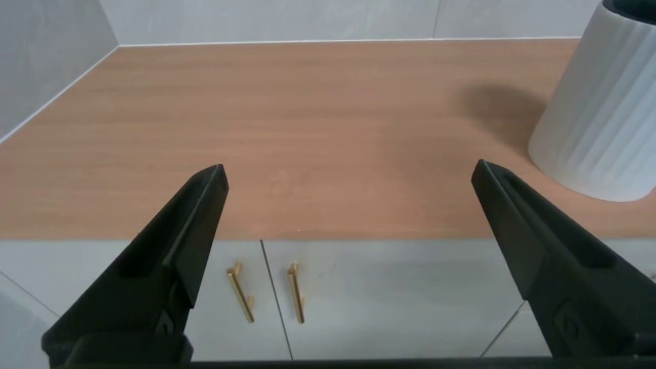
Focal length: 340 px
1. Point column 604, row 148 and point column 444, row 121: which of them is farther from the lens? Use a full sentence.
Between point column 604, row 148 and point column 444, row 121, the more distant from the lens is point column 444, row 121.
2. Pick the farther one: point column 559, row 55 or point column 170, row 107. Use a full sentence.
Between point column 559, row 55 and point column 170, row 107, the one lying at greater depth is point column 559, row 55.
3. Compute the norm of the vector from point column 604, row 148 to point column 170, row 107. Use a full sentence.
The Euclidean distance from point column 604, row 148 to point column 170, row 107 measures 24.9 inches.
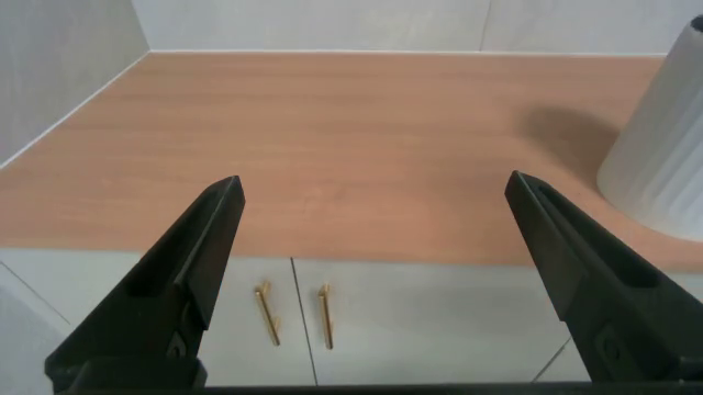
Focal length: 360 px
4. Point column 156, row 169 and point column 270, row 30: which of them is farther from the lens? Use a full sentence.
Between point column 156, row 169 and point column 270, row 30, the more distant from the lens is point column 270, row 30.
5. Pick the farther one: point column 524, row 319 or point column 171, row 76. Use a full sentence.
Between point column 524, row 319 and point column 171, row 76, the one lying at greater depth is point column 171, row 76.
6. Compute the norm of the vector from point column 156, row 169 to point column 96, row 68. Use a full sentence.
The Euclidean distance from point column 156, row 169 to point column 96, row 68 measures 14.2 inches.
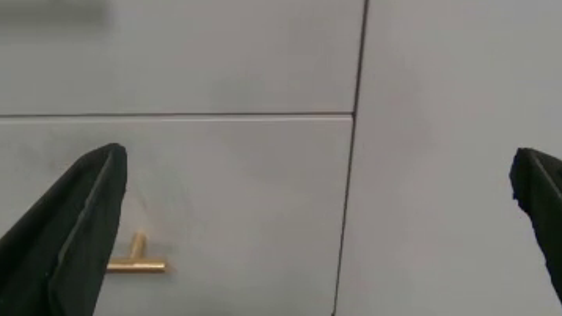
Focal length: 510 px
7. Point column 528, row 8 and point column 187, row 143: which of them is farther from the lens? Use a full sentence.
Between point column 528, row 8 and point column 187, row 143, the more distant from the lens is point column 187, row 143.
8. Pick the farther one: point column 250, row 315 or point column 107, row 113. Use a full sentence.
Between point column 250, row 315 and point column 107, row 113, the one lying at greater depth is point column 250, row 315.
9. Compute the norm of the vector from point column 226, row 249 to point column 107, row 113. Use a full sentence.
The Euclidean distance from point column 226, row 249 to point column 107, row 113 measures 5.8 inches.
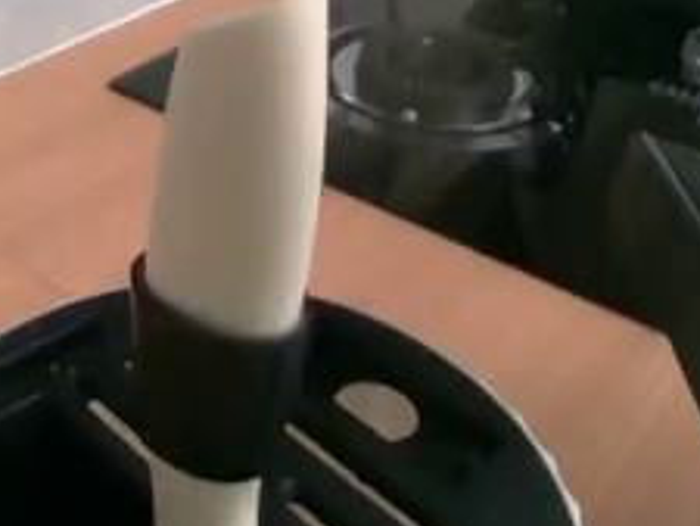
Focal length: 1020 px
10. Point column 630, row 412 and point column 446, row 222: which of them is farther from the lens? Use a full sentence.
Between point column 630, row 412 and point column 446, row 222, the more distant from the lens is point column 446, row 222.
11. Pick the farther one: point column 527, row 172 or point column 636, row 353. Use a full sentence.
Between point column 527, row 172 and point column 636, row 353, the one lying at greater depth is point column 527, row 172.
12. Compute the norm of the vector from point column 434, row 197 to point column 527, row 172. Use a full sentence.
The Euclidean distance from point column 434, row 197 to point column 527, row 172 measures 2.6 inches.
